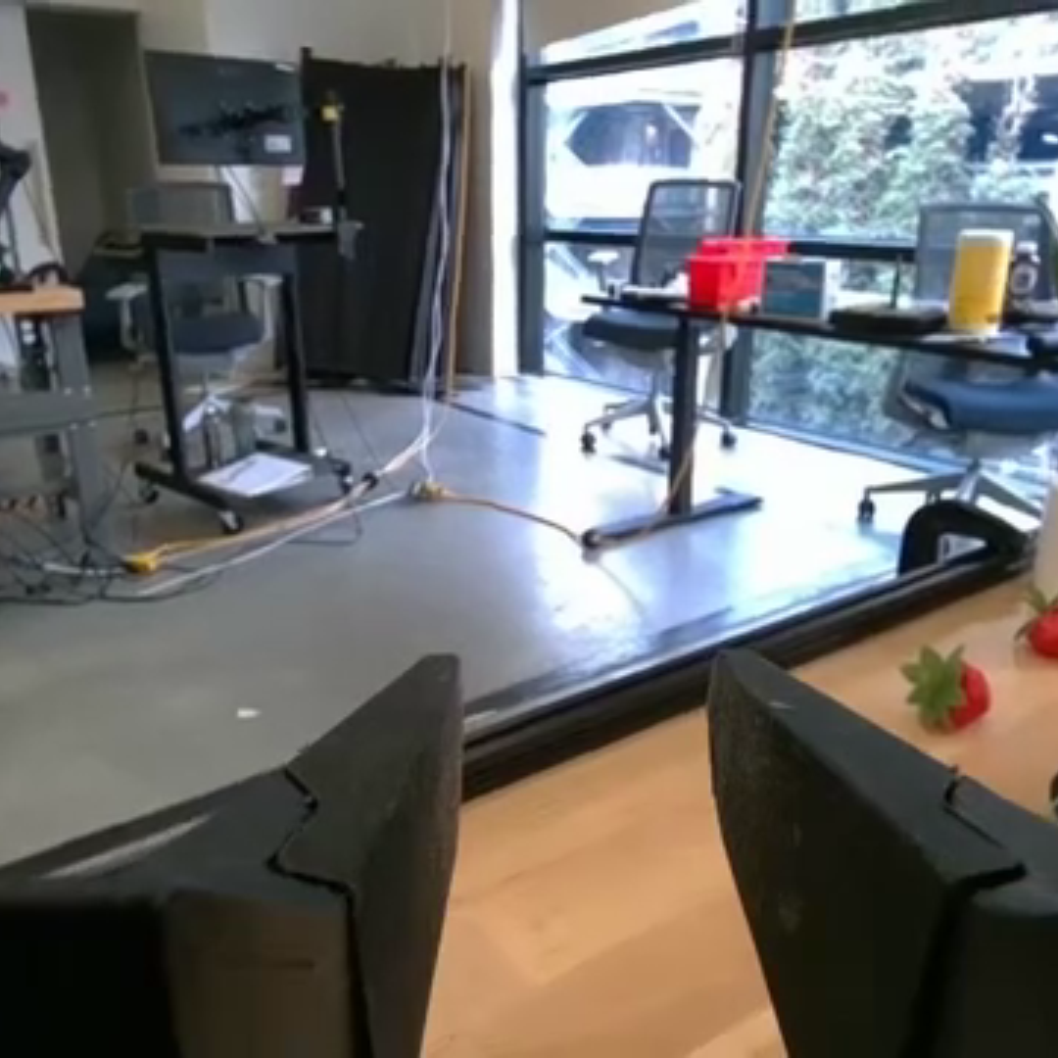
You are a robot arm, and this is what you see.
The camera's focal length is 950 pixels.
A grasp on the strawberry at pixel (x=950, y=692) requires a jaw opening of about 3.7cm.
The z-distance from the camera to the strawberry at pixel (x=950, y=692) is 45.1cm.
